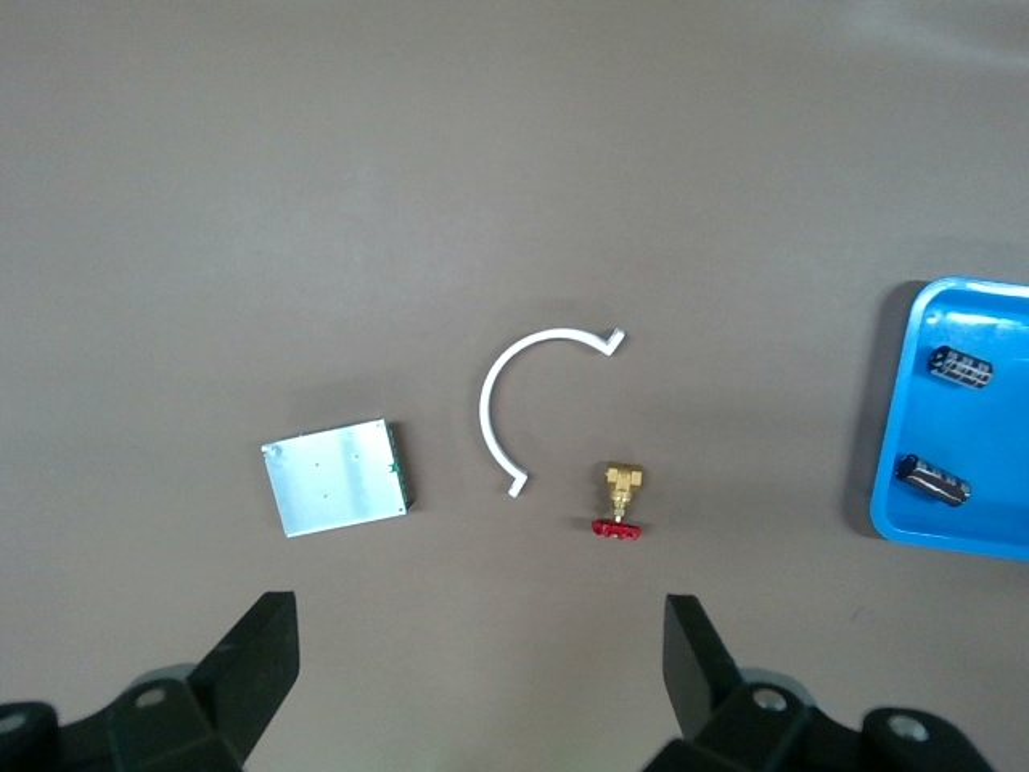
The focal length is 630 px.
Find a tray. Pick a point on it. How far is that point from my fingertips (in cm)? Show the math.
Where the fingertips would meet: pixel (480, 628), depth ≈ 16.4 cm
Tray: pixel (991, 324), depth ≈ 61.0 cm
Forward = object depth - fingertip depth = 61.0 - 16.4 = 44.6 cm
Right of the fingertips ≈ 47.7 cm
Down from the fingertips ≈ -13.0 cm
Distance = √(forward² + right² + down²) = √(44.6² + 47.7² + (-13.0)²) = 66.6 cm
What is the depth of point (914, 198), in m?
0.604
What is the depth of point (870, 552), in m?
0.648
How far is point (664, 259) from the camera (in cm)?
62.1
